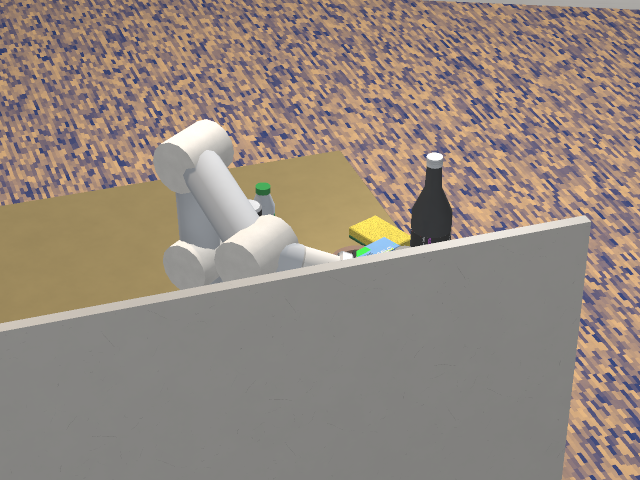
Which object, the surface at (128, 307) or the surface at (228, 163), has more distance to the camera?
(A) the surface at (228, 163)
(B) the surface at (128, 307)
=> (A)
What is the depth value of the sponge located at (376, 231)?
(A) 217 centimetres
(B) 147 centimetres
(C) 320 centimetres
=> (C)
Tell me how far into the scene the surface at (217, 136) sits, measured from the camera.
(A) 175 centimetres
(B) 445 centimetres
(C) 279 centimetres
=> (C)
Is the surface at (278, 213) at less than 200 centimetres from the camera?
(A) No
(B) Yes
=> (A)
